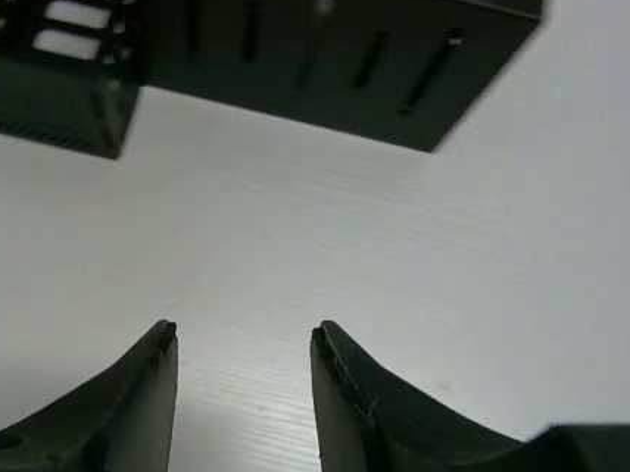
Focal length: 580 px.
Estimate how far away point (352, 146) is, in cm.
36.0
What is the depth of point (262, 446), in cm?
30.4
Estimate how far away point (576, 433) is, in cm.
3.5
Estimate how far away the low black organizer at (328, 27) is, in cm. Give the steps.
True size ≈ 18.6 cm
Edges: (142, 18), (539, 18)
Apparent size = 539 − 142 = 397 px
Depth = focal length × true size / apparent size = 580 × 18.6 / 397 = 27.2 cm
